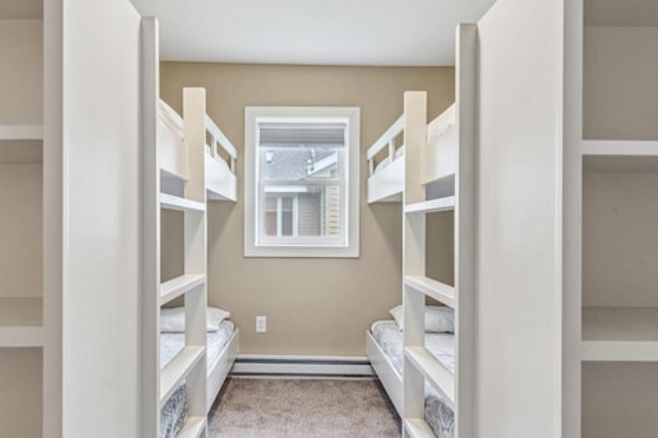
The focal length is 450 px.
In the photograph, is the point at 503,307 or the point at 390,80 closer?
the point at 503,307

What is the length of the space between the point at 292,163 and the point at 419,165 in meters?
1.81

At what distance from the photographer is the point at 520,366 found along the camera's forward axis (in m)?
0.99

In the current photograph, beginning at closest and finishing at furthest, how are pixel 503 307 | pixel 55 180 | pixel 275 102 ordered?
pixel 55 180 → pixel 503 307 → pixel 275 102

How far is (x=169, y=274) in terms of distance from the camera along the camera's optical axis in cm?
339

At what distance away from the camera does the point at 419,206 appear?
1.79 meters

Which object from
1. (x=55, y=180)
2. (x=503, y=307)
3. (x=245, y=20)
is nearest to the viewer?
(x=55, y=180)

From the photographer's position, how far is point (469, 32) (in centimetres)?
128

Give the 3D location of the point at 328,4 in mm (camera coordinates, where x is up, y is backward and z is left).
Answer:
(1227, -2571, 9)

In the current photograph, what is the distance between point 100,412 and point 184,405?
90 cm

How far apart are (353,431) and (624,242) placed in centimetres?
178

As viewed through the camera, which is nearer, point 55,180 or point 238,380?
point 55,180

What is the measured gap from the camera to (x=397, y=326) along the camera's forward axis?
3.09m

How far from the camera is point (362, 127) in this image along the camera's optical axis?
3.55 m

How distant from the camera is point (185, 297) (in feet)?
6.31

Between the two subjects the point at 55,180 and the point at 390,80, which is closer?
the point at 55,180

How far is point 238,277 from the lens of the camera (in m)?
3.46

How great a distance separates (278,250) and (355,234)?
0.62 meters

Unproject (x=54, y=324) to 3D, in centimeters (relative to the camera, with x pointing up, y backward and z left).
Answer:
(-19, -77, 50)

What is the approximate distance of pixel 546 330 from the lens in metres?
0.88

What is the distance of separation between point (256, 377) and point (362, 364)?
0.81m

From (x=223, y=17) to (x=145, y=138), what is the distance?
178 centimetres

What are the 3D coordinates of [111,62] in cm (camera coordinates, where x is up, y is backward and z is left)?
(37, -103, 52)
